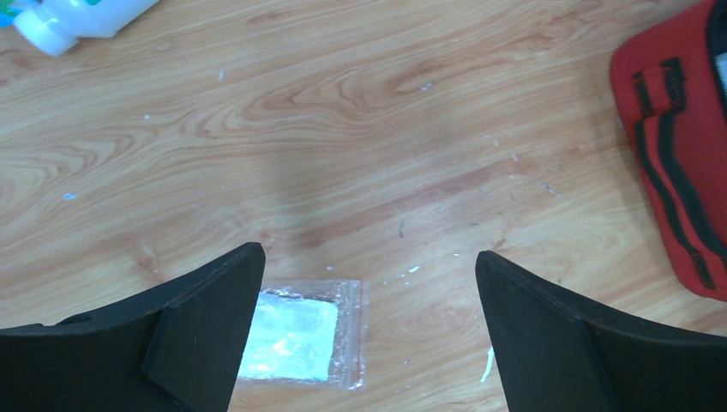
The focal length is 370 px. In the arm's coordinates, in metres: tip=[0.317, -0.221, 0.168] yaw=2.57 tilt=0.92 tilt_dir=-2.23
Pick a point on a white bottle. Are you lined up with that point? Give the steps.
White bottle: at (57, 21)
Going straight down, the gripper lands at: (348, 239)
Error right in the image ≈ -0.198 m
Error up in the image ≈ 0.142 m
Image right, in the arm's axes = (cos(yaw), sin(yaw)) = (cos(2.57), sin(2.57)) = (-0.841, 0.541)
Image up, in the arm's axes = (-sin(yaw), cos(yaw)) = (-0.541, -0.841)
Move = error right × image right + error up × image up = -0.198 × (-0.841, 0.541) + 0.142 × (-0.541, -0.841) = (0.090, -0.227) m
New position = tip + move = (0.317, -0.221) + (0.090, -0.227) = (0.407, -0.448) m
Distance to move = √(0.090² + (-0.227)²) = 0.244 m
Lined up (within 0.02 m)? 0.244 ≥ 0.02, so no
